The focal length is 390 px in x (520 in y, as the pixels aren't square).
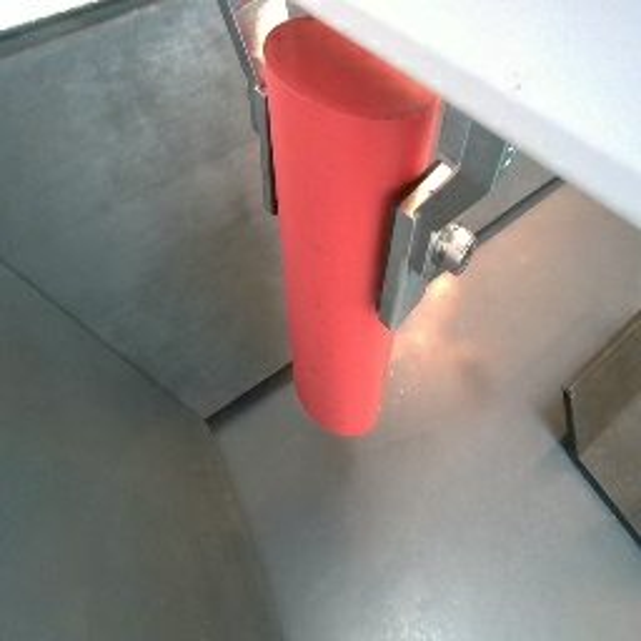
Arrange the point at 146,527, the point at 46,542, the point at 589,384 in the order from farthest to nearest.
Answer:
1. the point at 589,384
2. the point at 146,527
3. the point at 46,542

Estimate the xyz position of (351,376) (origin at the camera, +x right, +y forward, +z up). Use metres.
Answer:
(0.018, 0.187, -0.019)

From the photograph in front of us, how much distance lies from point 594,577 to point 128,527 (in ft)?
0.87

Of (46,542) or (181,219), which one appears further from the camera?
(181,219)

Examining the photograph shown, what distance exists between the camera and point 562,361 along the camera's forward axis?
0.30 meters

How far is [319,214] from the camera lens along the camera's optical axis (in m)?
0.13

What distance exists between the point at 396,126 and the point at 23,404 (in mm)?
192

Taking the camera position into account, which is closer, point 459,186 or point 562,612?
point 459,186

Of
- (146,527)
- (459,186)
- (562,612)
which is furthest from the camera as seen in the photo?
(562,612)

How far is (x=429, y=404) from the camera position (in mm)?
285

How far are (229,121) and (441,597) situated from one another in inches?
10.37

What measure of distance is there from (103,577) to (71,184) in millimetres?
171

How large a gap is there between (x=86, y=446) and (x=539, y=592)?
0.856 feet

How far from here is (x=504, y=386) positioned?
0.953ft

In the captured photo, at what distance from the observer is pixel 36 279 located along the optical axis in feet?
0.76

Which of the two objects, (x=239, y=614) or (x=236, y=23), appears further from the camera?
(x=239, y=614)

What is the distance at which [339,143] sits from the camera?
4.38 inches

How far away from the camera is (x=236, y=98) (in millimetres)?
267

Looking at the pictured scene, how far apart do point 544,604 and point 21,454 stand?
0.924 ft

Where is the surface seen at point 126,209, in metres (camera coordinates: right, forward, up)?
(-0.118, 0.247, 0.054)

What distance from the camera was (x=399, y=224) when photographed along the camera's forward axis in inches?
4.72

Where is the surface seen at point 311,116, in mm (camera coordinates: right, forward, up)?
(0, 110, 44)

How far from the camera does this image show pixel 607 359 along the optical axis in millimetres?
258
